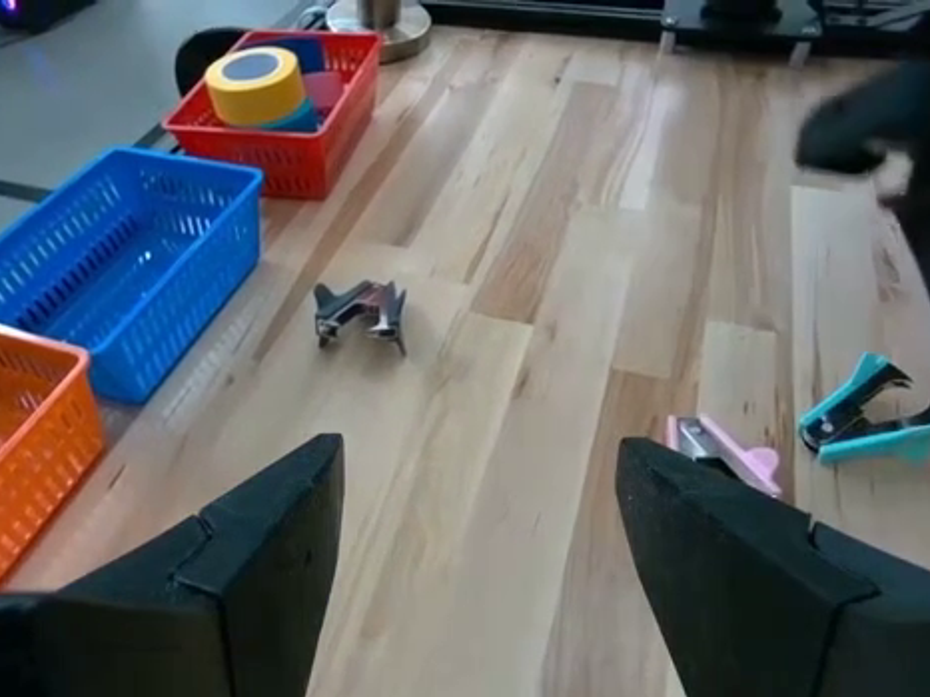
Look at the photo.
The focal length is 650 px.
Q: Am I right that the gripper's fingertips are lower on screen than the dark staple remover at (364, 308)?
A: yes
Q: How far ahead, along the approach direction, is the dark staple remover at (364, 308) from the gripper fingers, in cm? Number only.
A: 24.6
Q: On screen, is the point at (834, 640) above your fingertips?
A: no
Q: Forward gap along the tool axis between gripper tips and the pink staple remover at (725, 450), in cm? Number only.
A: 15.4
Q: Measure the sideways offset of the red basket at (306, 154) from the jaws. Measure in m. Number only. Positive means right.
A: -0.088
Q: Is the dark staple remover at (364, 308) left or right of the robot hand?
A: left
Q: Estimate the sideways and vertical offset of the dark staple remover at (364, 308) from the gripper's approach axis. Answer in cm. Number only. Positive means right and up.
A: [-4.5, -3.5]
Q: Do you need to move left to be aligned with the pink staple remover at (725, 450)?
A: no
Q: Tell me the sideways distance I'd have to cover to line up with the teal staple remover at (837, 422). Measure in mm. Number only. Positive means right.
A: 177
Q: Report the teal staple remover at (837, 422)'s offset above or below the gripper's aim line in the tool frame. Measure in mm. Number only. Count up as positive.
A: -68
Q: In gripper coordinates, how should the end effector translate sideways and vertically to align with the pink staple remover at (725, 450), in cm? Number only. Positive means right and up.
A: [11.9, -7.4]
